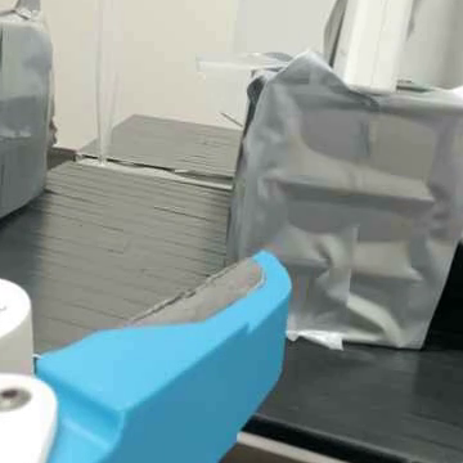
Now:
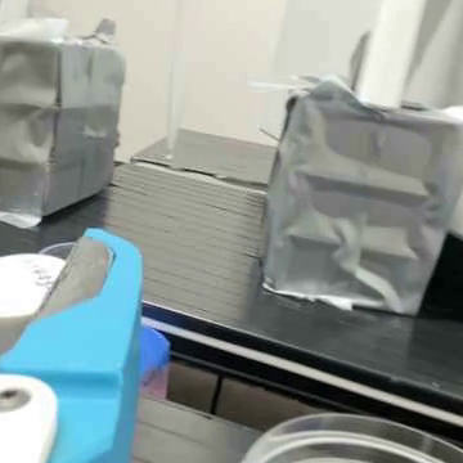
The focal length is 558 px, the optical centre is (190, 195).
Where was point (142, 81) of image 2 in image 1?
[94, 62]
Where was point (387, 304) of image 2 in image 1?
[386, 337]
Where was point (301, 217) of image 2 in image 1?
[275, 236]
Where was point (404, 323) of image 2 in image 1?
[408, 361]
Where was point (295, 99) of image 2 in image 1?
[260, 83]
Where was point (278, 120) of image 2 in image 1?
[242, 103]
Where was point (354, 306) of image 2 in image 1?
[345, 343]
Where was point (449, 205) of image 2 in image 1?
[461, 211]
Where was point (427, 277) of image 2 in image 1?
[435, 301]
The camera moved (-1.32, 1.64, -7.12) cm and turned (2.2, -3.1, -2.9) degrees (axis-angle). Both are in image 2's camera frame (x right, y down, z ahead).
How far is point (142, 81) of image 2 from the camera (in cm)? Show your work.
Same point in image 1: (94, 62)
Lens distortion: small
Corrected for the turn = (94, 62) rotated by (-2.2, 3.1, 2.9) degrees = (132, 82)
Disparity in x = 132 - 142 = -10 px
Pixels from centre = 132 - 190 = -58 px
Depth = (focal length * move right - pixels from centre * move ahead) / disparity = (558 * (-1.32) - (-58) * (-7.12)) / (-10) = (-736.56 - 412.96) / (-10) = -1149.52 / (-10) = 115.0 cm
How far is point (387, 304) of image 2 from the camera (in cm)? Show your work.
Same point in image 1: (386, 337)
Lens distortion: small
Corrected for the turn = (386, 337) rotated by (-2.2, 3.1, 2.9) degrees = (415, 374)
Disparity in y = 374 - 304 = 70 px
Pixels from centre = 374 - 195 = 179 px
Depth = (focal length * move down - pixels from centre * move ahead) / disparity = (558 * 1.64 - 179 * (-7.12)) / 70 = (915.12 - (-1274.48)) / 70 = 2189.6 / 70 = 31.3 cm
